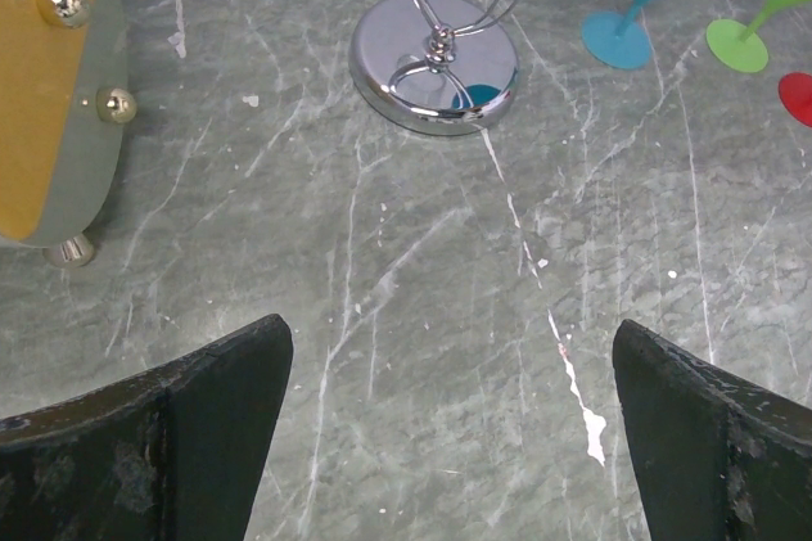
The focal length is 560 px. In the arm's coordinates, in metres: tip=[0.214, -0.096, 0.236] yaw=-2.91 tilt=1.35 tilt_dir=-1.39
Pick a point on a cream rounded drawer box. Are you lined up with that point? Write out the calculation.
Cream rounded drawer box: pixel (32, 107)
Going straight down, the gripper lands at: (376, 444)
Gap right in the image: about -0.184 m
Gap up in the image: about 0.129 m
Image right, in the arm's axes = (cos(yaw), sin(yaw)) = (cos(-2.91), sin(-2.91)) = (-0.973, -0.230)
Image up, in the arm's axes = (-sin(yaw), cos(yaw)) = (0.230, -0.973)
Move = gap right * image right + gap up * image up = -0.184 * (-0.973, -0.230) + 0.129 * (0.230, -0.973) = (0.209, -0.083) m
New position = tip + move = (0.214, -0.096) + (0.209, -0.083) = (0.423, -0.179) m
Length of the move = sqrt(0.209^2 + (-0.083)^2) = 0.225 m
Lined up (within 0.02 m)? 0.225 >= 0.02, so no
